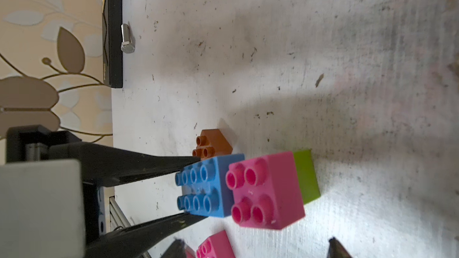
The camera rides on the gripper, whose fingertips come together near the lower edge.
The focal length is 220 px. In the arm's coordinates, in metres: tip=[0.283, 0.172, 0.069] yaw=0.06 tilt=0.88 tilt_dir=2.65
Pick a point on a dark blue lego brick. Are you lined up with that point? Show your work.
Dark blue lego brick: at (205, 198)
Going straight down, the gripper lands at: (331, 211)
Error right in the picture: about -0.062 m
Error up in the picture: about 0.005 m
Picture right, in the arm's axes = (cos(yaw), sin(yaw)) = (cos(0.06), sin(0.06)) = (0.998, 0.060)
Picture up, in the arm's axes = (-sin(yaw), cos(yaw)) = (-0.060, 0.998)
Move = error right * picture right + error up * picture up = -0.062 * (0.998, 0.060) + 0.005 * (-0.060, 0.998) = (-0.062, 0.001) m
Goal = tip + move = (0.283, 0.172) + (-0.062, 0.001) = (0.221, 0.173) m
Length of the move = sqrt((-0.062)^2 + 0.001^2) = 0.062 m
Lined up (within 0.02 m)? 0.062 >= 0.02, so no
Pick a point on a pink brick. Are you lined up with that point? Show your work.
Pink brick: at (262, 180)
Going straight down, the gripper lands at: (331, 211)
Error right in the picture: about -0.008 m
Error up in the picture: about 0.027 m
Picture right, in the arm's axes = (cos(yaw), sin(yaw)) = (cos(0.06), sin(0.06)) = (0.998, 0.060)
Picture up, in the arm's axes = (-sin(yaw), cos(yaw)) = (-0.060, 0.998)
Move = error right * picture right + error up * picture up = -0.008 * (0.998, 0.060) + 0.027 * (-0.060, 0.998) = (-0.010, 0.026) m
Goal = tip + move = (0.283, 0.172) + (-0.010, 0.026) = (0.273, 0.198) m
Length of the move = sqrt((-0.010)^2 + 0.026^2) = 0.028 m
Lined up (within 0.02 m)? 0.028 >= 0.02, so no
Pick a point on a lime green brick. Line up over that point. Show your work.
Lime green brick: at (308, 184)
Going straight down, the gripper lands at: (331, 211)
Error right in the picture: about -0.011 m
Error up in the picture: about 0.015 m
Picture right, in the arm's axes = (cos(yaw), sin(yaw)) = (cos(0.06), sin(0.06)) = (0.998, 0.060)
Picture up, in the arm's axes = (-sin(yaw), cos(yaw)) = (-0.060, 0.998)
Move = error right * picture right + error up * picture up = -0.011 * (0.998, 0.060) + 0.015 * (-0.060, 0.998) = (-0.012, 0.014) m
Goal = tip + move = (0.283, 0.172) + (-0.012, 0.014) = (0.271, 0.186) m
Length of the move = sqrt((-0.012)^2 + 0.014^2) = 0.018 m
Lined up before moving (within 0.02 m)? 0.018 < 0.02, so yes
